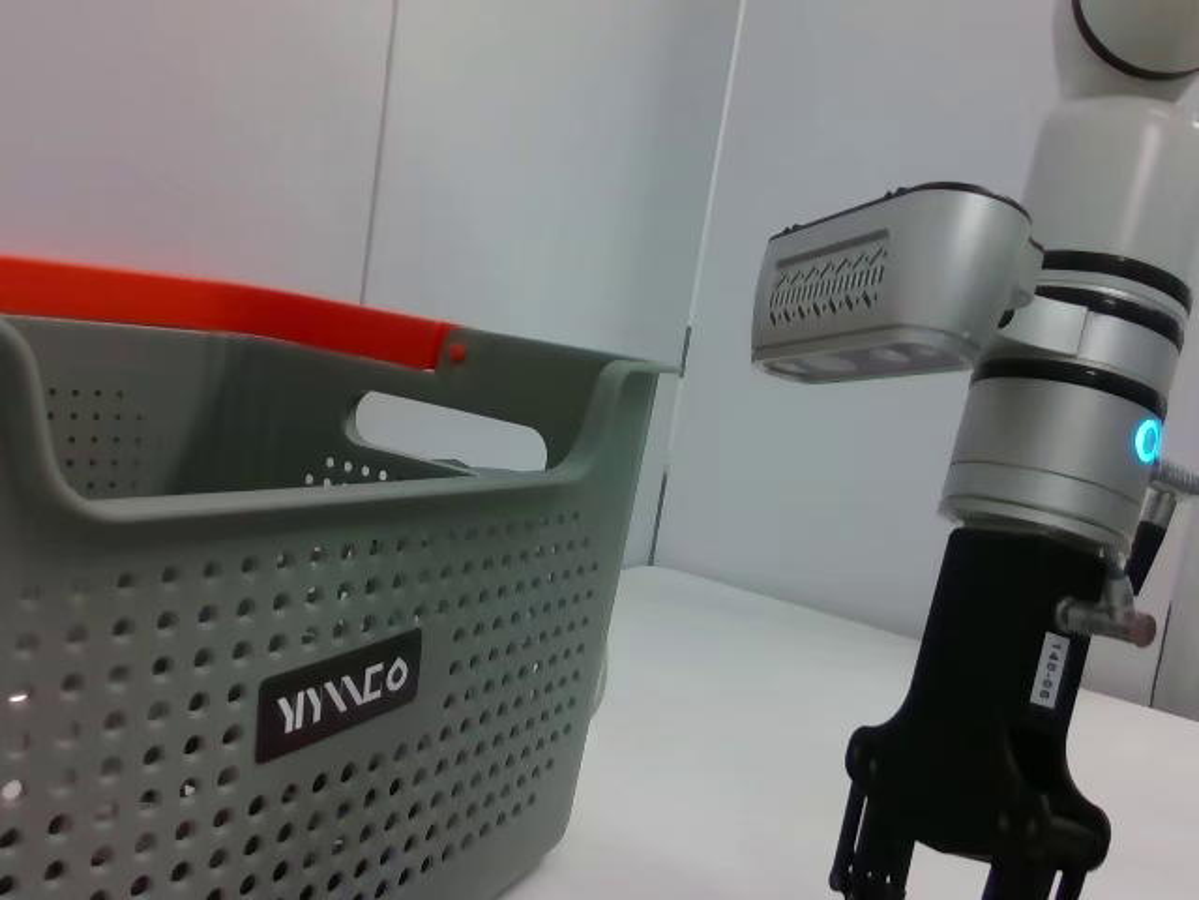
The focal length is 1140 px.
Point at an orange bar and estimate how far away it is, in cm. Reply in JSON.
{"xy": [227, 310], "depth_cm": 53.8}
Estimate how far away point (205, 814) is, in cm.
26.6
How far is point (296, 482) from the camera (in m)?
0.54
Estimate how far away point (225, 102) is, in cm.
53.2
